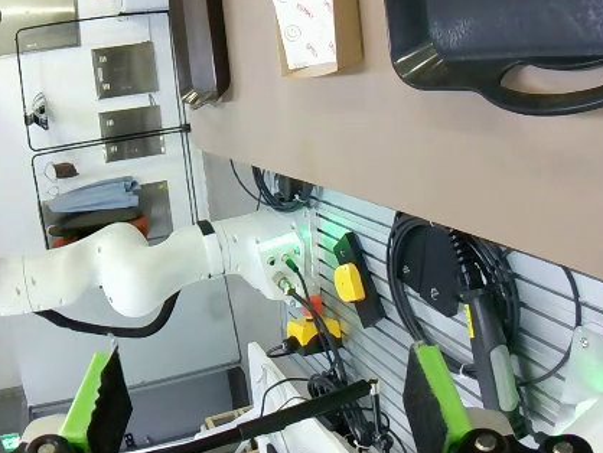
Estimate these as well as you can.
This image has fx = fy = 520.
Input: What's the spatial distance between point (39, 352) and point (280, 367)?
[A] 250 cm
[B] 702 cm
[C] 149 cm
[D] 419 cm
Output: [D]
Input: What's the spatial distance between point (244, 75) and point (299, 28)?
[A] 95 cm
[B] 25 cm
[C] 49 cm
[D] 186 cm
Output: [B]
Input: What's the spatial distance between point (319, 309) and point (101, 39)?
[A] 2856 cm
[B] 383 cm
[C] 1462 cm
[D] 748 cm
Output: [B]
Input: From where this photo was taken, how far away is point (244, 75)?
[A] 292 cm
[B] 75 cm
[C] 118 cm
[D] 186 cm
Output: [B]
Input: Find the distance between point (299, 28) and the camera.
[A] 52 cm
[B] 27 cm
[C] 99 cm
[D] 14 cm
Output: [A]
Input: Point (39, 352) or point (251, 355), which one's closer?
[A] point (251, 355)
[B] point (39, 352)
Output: [A]
